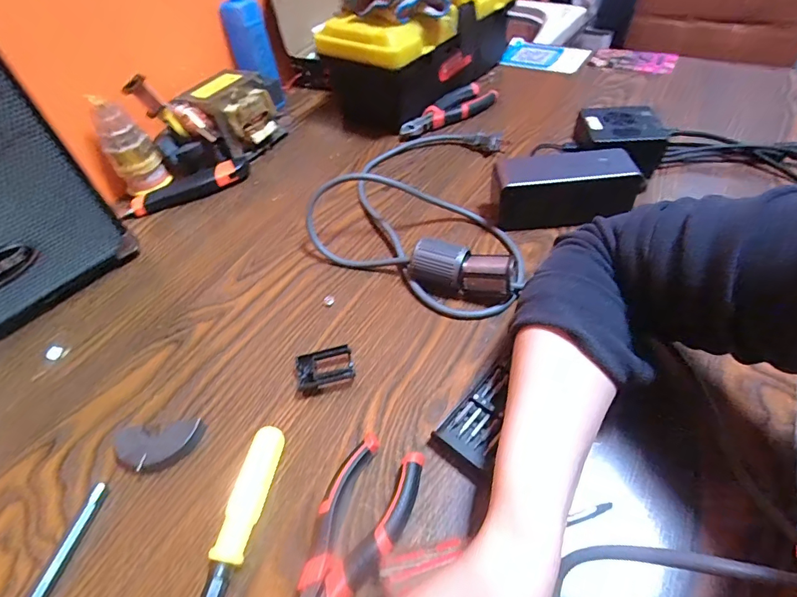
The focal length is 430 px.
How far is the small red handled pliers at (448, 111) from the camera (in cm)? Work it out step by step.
Opposite edges: (398, 132), (498, 92)
Actual size across the view ≈ 14.4 cm
Size in the image = √((498 − 398)² + (132 − 92)²) = 108 px
Depth = focal length × actual size ÷ size in the image = 430 × 14.4 ÷ 108 = 57.3 cm
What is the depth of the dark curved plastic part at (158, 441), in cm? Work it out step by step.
Opposite edges: (112, 443), (204, 431)
Actual size across the view ≈ 6.5 cm
Size in the image = √((204 − 112)² + (443 − 431)²) = 93 px
Depth = focal length × actual size ÷ size in the image = 430 × 6.5 ÷ 93 = 30.1 cm
